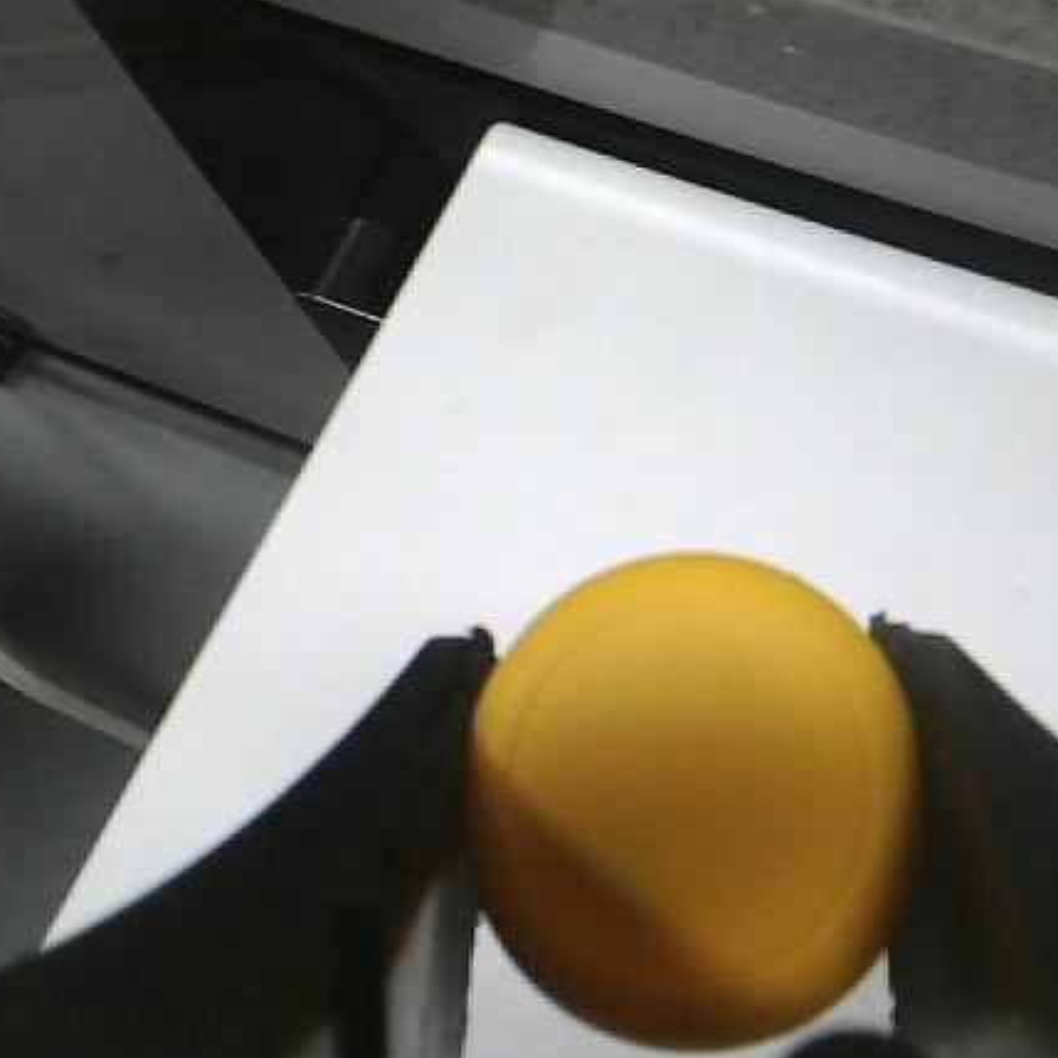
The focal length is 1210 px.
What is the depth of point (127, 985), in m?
0.064
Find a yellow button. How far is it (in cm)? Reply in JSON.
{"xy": [694, 775], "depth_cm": 10.1}
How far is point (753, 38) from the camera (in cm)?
28.4
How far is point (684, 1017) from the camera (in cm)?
9.7
